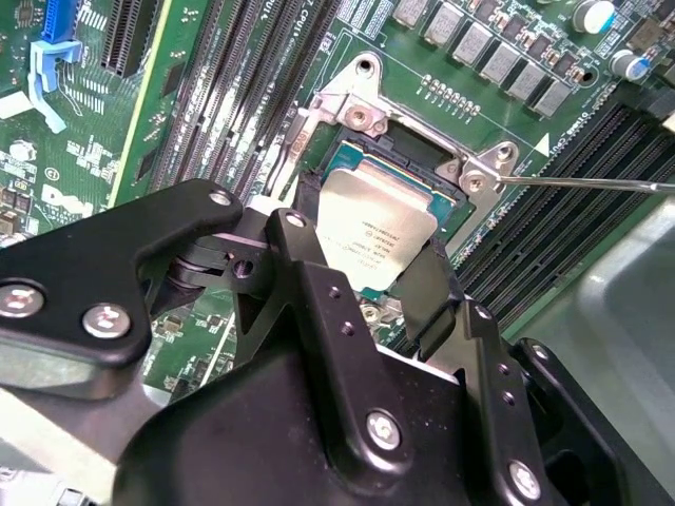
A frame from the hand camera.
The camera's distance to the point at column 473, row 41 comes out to 12 cm.
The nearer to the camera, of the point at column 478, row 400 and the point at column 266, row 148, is the point at column 478, row 400.
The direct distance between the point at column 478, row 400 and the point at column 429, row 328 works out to 4 cm.
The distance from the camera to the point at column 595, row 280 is 17 cm.
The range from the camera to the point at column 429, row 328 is 13 cm.
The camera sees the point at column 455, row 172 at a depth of 15 cm.
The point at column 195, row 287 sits 10 cm from the camera.
